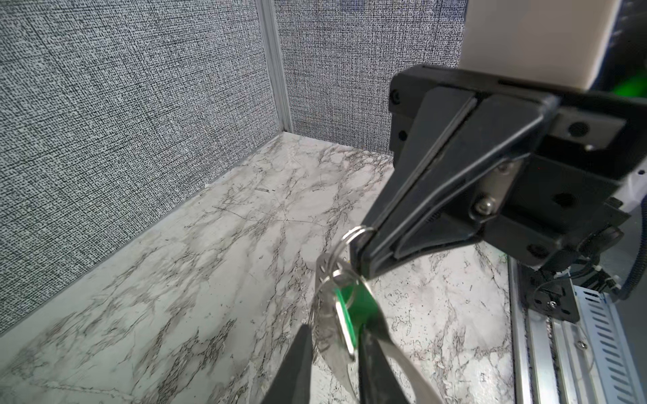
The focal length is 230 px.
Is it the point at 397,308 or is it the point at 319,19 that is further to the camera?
the point at 319,19

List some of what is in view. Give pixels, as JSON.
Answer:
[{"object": "small silver split ring", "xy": [356, 232]}]

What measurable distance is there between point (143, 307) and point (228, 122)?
49.3 cm

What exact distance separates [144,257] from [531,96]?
599 mm

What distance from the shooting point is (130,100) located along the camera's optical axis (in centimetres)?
46.2

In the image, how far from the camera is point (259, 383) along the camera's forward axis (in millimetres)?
300

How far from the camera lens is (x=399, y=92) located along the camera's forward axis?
123 mm

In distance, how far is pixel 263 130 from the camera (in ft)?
2.617

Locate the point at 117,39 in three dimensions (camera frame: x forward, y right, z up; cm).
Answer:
(42.1, -40.2, 29.4)

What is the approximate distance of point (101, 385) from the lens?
305 millimetres

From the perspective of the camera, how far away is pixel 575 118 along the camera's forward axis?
87 mm

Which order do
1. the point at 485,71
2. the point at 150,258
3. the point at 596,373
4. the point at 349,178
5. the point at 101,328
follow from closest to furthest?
1. the point at 485,71
2. the point at 596,373
3. the point at 101,328
4. the point at 150,258
5. the point at 349,178

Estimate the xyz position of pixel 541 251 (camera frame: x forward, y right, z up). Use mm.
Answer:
(108, 100, -20)

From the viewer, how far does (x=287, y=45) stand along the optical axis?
2.329 ft

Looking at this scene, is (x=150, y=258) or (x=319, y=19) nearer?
(x=150, y=258)

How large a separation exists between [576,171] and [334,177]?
538 millimetres

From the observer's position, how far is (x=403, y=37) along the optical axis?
562 mm

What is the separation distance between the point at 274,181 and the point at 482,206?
56.4cm
